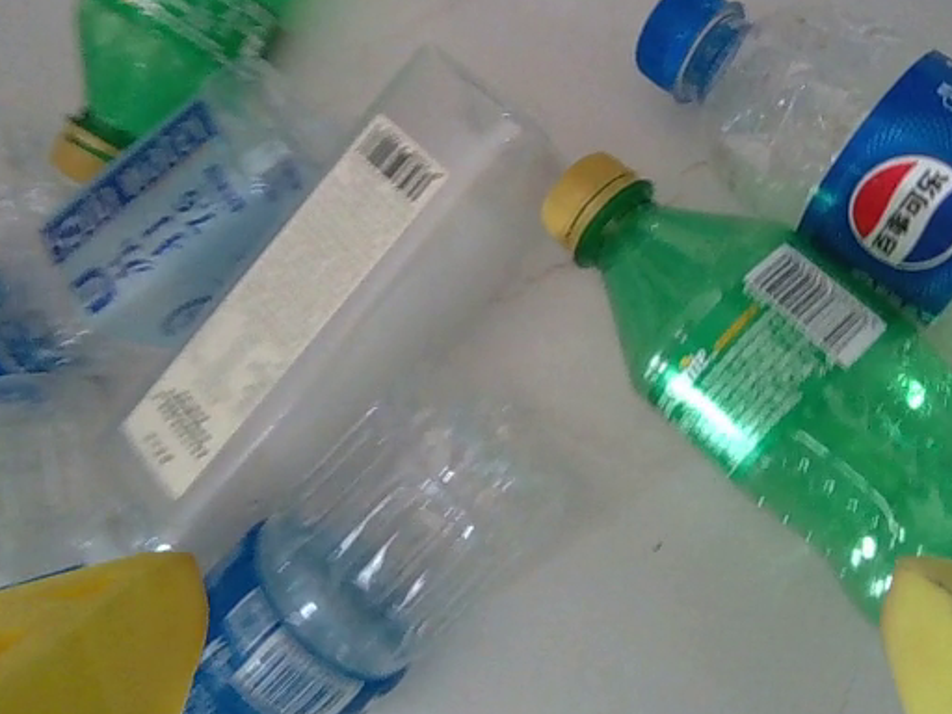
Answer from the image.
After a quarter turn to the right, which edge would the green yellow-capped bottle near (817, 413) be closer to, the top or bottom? bottom
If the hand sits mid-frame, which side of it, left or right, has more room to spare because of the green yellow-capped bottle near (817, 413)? left
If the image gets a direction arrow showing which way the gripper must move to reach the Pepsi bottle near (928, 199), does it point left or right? right
